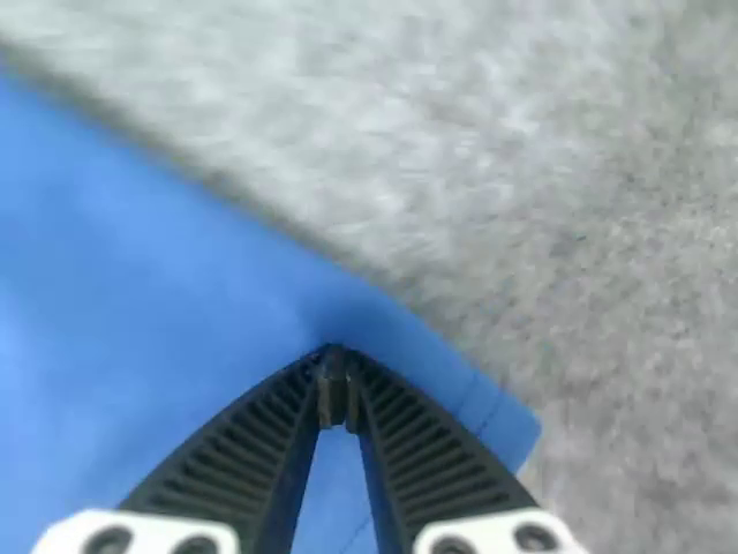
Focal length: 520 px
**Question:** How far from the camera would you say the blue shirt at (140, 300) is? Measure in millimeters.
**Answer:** 113 millimeters

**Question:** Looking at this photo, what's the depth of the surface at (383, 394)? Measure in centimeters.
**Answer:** 11.0 centimeters

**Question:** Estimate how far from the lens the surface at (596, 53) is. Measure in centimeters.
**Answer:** 11.3 centimeters

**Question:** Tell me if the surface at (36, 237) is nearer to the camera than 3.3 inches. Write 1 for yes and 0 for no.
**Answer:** 0

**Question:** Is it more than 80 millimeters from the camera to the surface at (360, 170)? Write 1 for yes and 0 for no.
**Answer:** 1

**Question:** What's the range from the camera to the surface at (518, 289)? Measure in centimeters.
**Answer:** 12.3 centimeters

